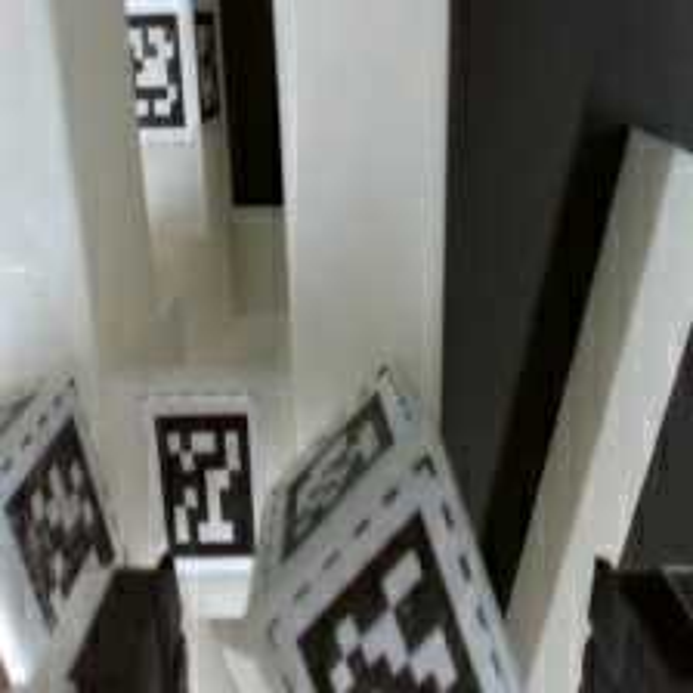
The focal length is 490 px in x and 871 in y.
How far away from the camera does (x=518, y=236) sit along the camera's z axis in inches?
7.51

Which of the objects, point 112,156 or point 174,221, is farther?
point 174,221

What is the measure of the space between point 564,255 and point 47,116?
0.567 feet

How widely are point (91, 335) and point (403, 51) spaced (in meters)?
0.065

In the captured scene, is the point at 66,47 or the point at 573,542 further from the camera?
the point at 573,542

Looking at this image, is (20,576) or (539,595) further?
(539,595)

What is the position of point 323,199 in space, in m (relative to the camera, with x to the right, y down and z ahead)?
(-0.005, -0.014, 0.087)

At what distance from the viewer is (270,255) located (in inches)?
7.18

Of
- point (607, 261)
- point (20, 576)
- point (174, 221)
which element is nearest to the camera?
point (20, 576)

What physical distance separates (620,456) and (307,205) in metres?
0.141

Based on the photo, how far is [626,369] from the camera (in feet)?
0.556

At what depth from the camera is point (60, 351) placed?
0.307 feet

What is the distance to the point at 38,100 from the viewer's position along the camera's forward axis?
0.275 feet

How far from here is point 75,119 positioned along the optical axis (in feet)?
0.286

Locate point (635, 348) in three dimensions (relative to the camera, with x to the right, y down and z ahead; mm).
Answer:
(97, 1, 168)

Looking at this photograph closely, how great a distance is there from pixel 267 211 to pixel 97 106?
91mm

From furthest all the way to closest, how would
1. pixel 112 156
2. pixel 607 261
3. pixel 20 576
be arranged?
pixel 607 261 → pixel 112 156 → pixel 20 576

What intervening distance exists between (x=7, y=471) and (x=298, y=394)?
0.048 m

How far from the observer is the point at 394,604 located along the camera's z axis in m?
0.064

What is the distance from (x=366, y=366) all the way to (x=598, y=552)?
13.3 centimetres

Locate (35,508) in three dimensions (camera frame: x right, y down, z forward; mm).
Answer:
(-53, 16, 82)

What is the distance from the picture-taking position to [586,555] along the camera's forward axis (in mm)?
184

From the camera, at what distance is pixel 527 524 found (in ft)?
0.705
